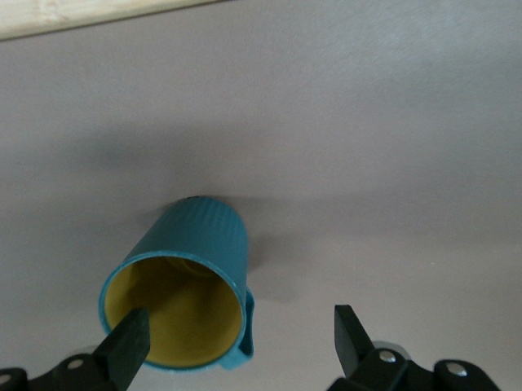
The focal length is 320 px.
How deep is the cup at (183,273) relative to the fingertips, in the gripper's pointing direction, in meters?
Around 0.091 m forward.
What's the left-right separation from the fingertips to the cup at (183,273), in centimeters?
Something like 5.2 cm left.
